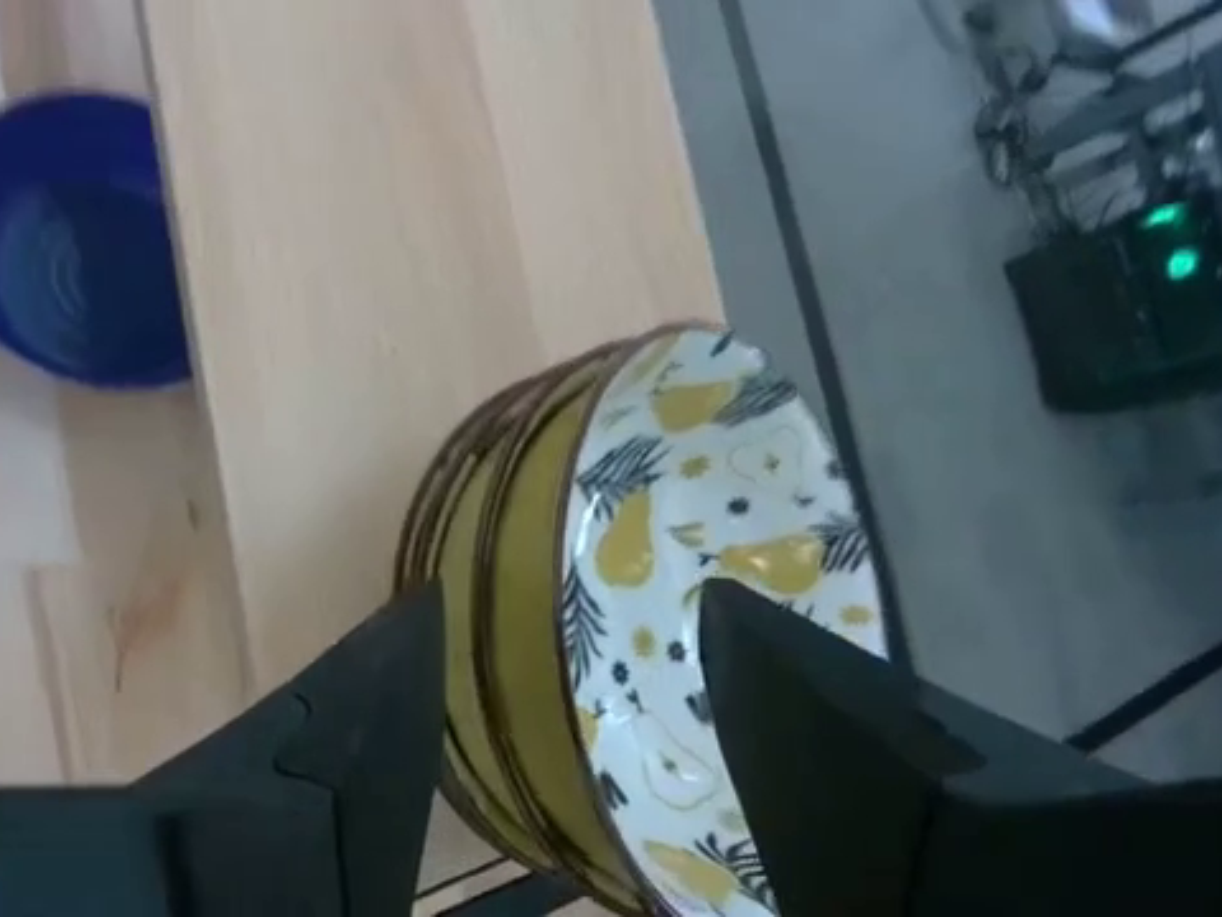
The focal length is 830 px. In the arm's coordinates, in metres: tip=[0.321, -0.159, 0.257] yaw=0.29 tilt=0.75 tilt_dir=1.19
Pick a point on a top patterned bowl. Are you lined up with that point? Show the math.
Top patterned bowl: at (709, 497)
Spot straight below the gripper: (304, 618)
Error right in the image ~ 0.084 m
Error up in the image ~ 0.029 m
Image right, in the arm's axes = (cos(yaw), sin(yaw)) = (cos(0.29), sin(0.29)) = (0.958, 0.286)
Image up, in the arm's axes = (-sin(yaw), cos(yaw)) = (-0.286, 0.958)
Move = error right * image right + error up * image up = 0.084 * (0.958, 0.286) + 0.029 * (-0.286, 0.958) = (0.072, 0.052) m
Target = tip + move = (0.321, -0.159) + (0.072, 0.052) = (0.393, -0.107) m
Length of the move = sqrt(0.072**2 + 0.052**2) = 0.089 m
Lined up (within 0.02 m)? 0.089 >= 0.02, so no
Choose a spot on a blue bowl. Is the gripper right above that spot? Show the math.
Blue bowl: at (47, 212)
Spot straight below the gripper: (304, 618)
Error right in the image ~ -0.069 m
Error up in the image ~ 0.161 m
Image right, in the arm's axes = (cos(yaw), sin(yaw)) = (cos(0.29), sin(0.29)) = (0.958, 0.286)
Image up, in the arm's axes = (-sin(yaw), cos(yaw)) = (-0.286, 0.958)
Move = error right * image right + error up * image up = -0.069 * (0.958, 0.286) + 0.161 * (-0.286, 0.958) = (-0.112, 0.135) m
Target = tip + move = (0.321, -0.159) + (-0.112, 0.135) = (0.209, -0.024) m
Length of the move = sqrt((-0.112)**2 + 0.135**2) = 0.175 m
Lined up (within 0.02 m)? 0.175 >= 0.02, so no
